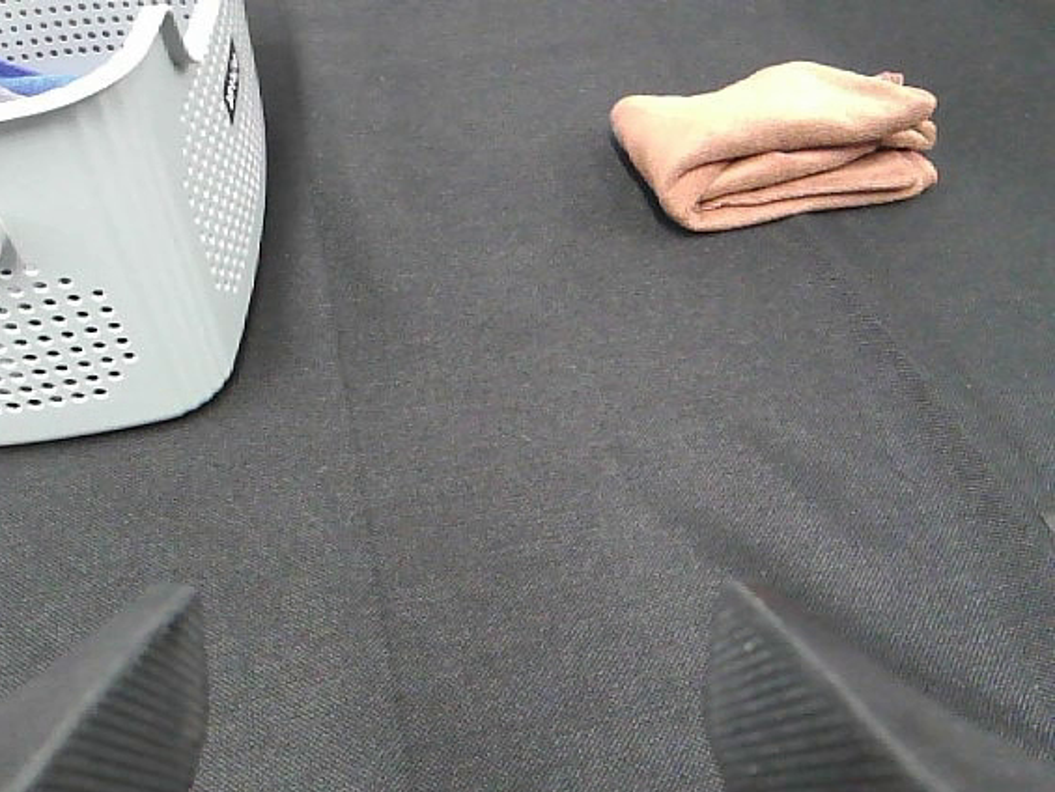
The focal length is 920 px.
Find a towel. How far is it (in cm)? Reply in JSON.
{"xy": [779, 141], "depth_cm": 51.9}
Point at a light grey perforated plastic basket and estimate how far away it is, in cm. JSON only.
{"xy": [68, 245], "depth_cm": 36.7}
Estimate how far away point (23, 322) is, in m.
0.393
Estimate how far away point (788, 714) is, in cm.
9.7
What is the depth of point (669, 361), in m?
0.477
